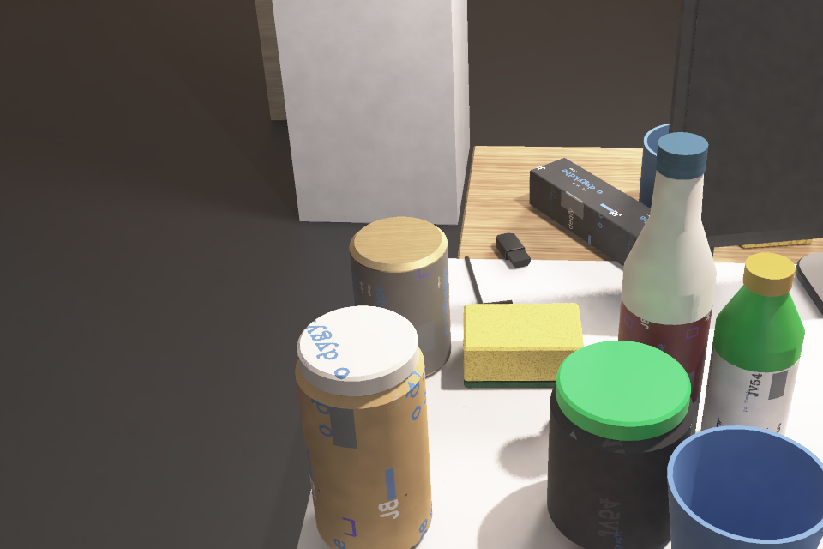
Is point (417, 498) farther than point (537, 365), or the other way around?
point (537, 365)

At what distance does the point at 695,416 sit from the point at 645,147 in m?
0.292

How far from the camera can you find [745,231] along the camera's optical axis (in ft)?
2.681

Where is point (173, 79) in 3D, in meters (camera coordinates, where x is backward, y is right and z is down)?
(-2.993, -0.662, -0.543)

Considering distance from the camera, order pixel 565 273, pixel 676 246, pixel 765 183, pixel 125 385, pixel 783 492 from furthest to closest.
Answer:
pixel 125 385, pixel 565 273, pixel 765 183, pixel 676 246, pixel 783 492

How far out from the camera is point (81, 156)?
2.634 m

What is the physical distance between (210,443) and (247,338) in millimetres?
282

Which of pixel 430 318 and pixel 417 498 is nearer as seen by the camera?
pixel 417 498

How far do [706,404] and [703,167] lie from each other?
0.577 ft

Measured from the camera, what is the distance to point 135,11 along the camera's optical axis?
345.3cm

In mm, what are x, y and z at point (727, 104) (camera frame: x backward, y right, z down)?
(-755, 222, -120)

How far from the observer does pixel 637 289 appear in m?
0.696

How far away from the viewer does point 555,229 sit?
1016 mm

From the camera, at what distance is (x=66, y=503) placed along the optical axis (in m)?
1.669

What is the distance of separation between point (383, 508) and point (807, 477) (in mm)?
249

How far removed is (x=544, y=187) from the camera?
1020 millimetres

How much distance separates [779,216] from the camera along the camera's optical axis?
2.665 ft
